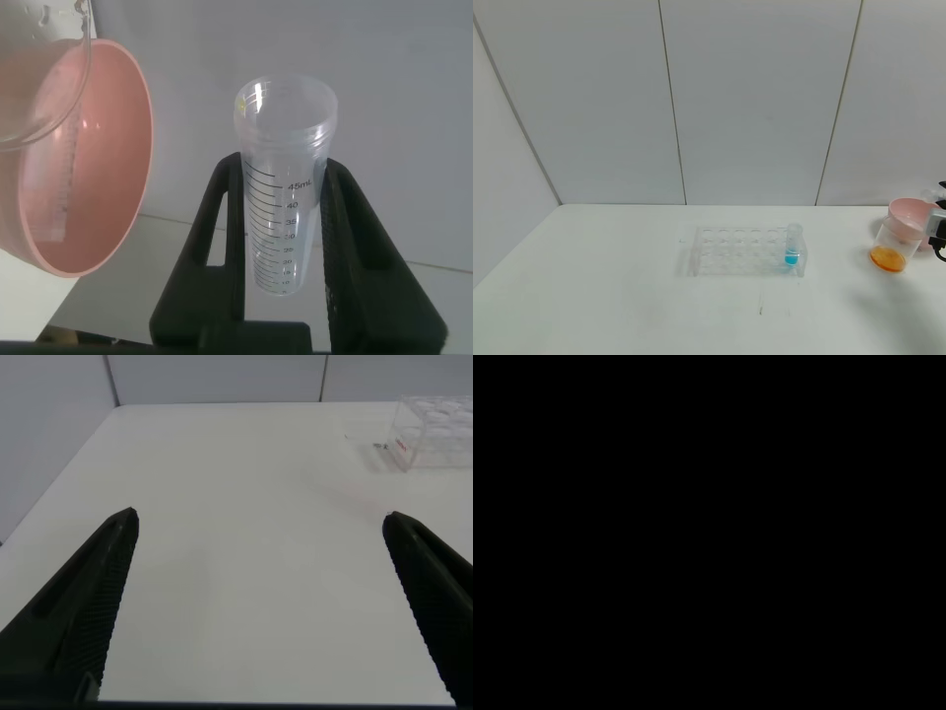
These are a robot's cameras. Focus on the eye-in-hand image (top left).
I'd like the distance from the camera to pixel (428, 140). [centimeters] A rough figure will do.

Its depth is about 31 centimeters.

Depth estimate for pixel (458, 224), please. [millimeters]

The depth is 359 millimeters.

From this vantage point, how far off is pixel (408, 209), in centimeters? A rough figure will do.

36 centimeters.

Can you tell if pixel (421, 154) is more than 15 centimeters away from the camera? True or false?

true

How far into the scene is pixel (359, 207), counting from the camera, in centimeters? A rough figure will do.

I'd say 10 centimeters.

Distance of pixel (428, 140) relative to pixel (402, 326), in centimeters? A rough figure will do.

About 30 centimeters apart.

